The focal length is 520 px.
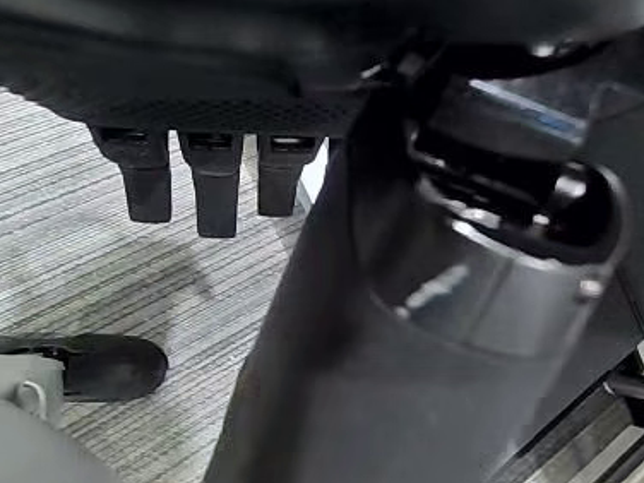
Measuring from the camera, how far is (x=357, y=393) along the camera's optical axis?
0.07 m

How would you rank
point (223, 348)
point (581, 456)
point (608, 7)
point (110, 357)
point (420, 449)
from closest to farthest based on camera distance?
1. point (608, 7)
2. point (420, 449)
3. point (110, 357)
4. point (223, 348)
5. point (581, 456)

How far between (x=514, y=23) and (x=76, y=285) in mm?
581

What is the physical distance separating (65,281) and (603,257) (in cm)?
57.8

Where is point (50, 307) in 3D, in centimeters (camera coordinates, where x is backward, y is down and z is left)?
(-54.1, 7.1, 29.2)

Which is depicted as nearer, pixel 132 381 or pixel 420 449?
pixel 420 449

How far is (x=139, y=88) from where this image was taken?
6.4 cm

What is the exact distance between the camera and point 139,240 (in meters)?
0.58

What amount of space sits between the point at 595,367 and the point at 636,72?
65.5cm

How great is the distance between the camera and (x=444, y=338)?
6.2 centimetres

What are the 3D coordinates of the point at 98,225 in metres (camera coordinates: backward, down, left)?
(-0.562, -0.018, 0.250)

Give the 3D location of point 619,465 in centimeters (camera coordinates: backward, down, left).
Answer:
(-63.7, 25.8, -34.2)

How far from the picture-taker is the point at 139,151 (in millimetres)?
135

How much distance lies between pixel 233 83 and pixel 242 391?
55 millimetres

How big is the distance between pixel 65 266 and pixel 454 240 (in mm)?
572

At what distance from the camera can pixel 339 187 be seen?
0.07 meters

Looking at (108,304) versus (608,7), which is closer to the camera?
(608,7)

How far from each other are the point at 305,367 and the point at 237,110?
0.04 metres

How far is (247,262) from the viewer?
62.5cm

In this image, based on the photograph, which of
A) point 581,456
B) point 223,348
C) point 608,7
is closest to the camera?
point 608,7

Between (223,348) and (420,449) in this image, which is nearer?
(420,449)

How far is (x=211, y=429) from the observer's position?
603 mm

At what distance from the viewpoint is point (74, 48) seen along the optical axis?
0.05m
